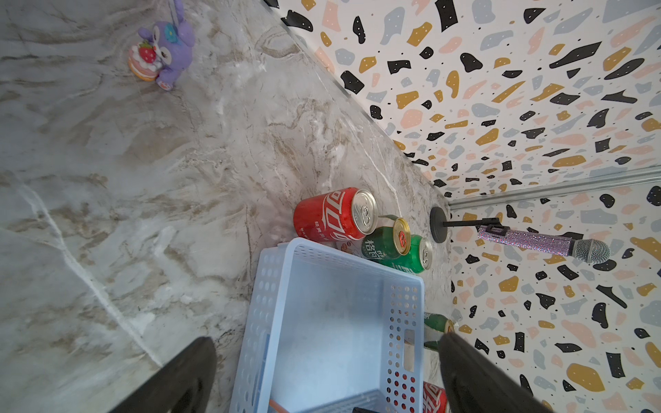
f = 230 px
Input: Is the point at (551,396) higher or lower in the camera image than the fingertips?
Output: lower
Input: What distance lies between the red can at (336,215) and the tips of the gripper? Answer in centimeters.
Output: approximately 19.9 cm
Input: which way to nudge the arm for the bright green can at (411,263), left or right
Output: right
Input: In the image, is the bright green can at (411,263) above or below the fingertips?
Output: above
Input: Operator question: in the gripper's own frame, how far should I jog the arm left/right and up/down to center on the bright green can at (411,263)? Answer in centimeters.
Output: 14.5 cm right; 15.7 cm down
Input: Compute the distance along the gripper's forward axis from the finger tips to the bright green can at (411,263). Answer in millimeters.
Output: approximately 253 mm
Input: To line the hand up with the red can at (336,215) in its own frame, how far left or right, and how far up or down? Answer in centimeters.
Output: 1.2 cm right; 4.3 cm down
